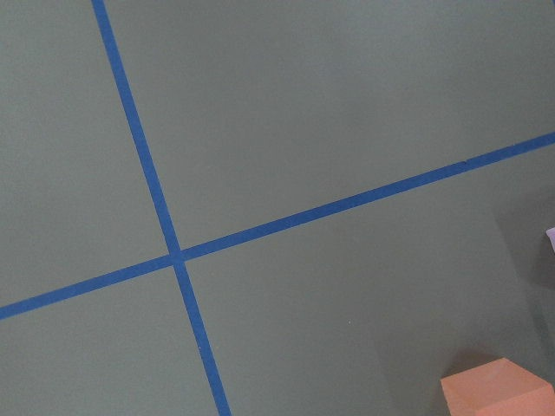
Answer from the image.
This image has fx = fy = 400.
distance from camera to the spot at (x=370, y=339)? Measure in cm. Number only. 35.5
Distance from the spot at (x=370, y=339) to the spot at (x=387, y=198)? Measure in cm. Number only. 12.5
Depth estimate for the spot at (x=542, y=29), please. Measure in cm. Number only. 37.0
